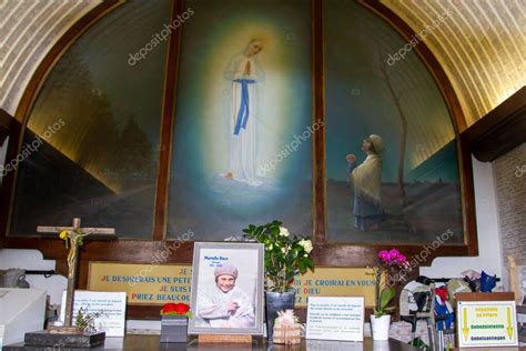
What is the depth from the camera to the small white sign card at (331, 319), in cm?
324.4
